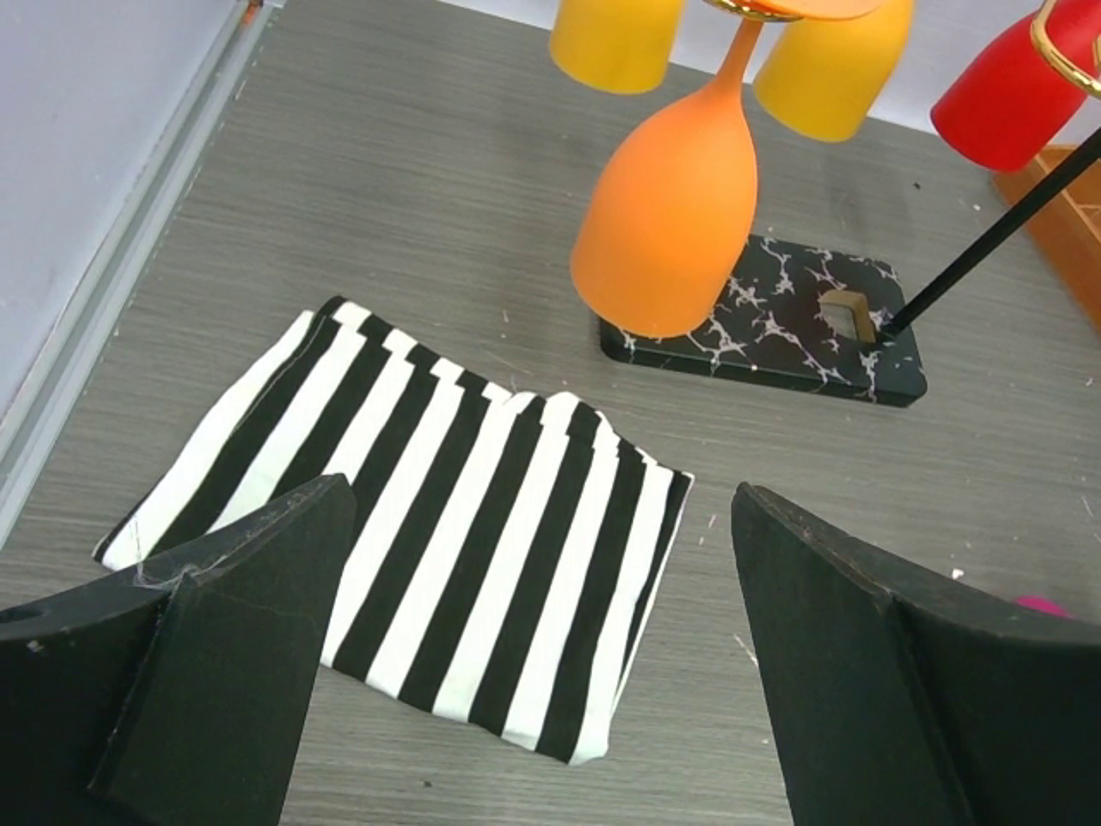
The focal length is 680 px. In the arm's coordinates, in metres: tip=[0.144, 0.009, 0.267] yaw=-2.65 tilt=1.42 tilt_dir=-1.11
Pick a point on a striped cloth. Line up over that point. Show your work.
Striped cloth: pixel (518, 525)
Spot straight below the gripper: (453, 676)
Gap right in the image ≈ 0.033 m
Gap up in the image ≈ 0.089 m
Image right, in the arm's axes = (cos(yaw), sin(yaw)) = (cos(-2.65), sin(-2.65)) = (-0.882, -0.472)
Image up, in the arm's axes = (-sin(yaw), cos(yaw)) = (0.472, -0.882)
Move = gap right * image right + gap up * image up = 0.033 * (-0.882, -0.472) + 0.089 * (0.472, -0.882) = (0.013, -0.094) m
New position = tip + move = (0.144, 0.009) + (0.013, -0.094) = (0.157, -0.085) m
Length of the move = sqrt(0.013^2 + (-0.094)^2) = 0.095 m
Lined up to begin with (within 0.02 m)? 0.095 >= 0.02, so no
